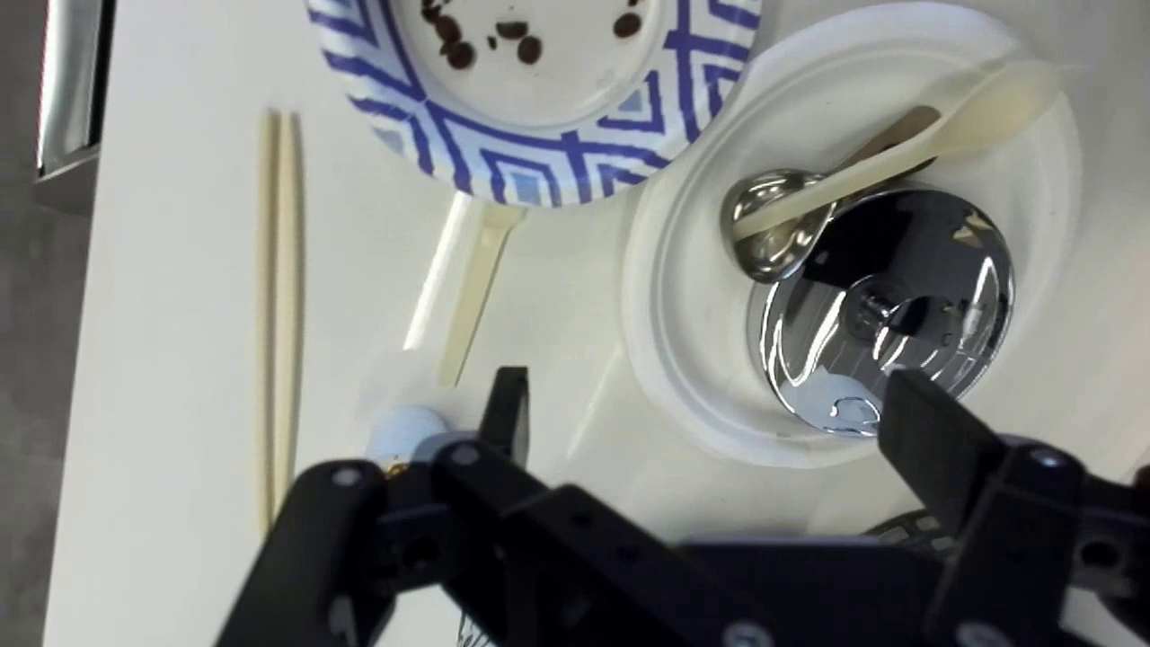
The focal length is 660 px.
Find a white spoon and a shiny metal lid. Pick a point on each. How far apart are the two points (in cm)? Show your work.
White spoon: pixel (1016, 93), depth ≈ 27.5 cm
Shiny metal lid: pixel (896, 302), depth ≈ 30.1 cm
Difference in the image plane ≈ 9.4 cm
Depth difference = 30.1 - 27.5 = 2.6 cm
Straight-line distance = √(difference in the image plane² + depth difference²) = √(9.4² + 2.6²) = 9.8 cm
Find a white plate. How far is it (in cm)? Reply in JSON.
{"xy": [844, 75], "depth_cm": 26.4}
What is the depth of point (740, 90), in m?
0.249
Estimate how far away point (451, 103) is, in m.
0.239
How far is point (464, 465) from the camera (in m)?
0.112
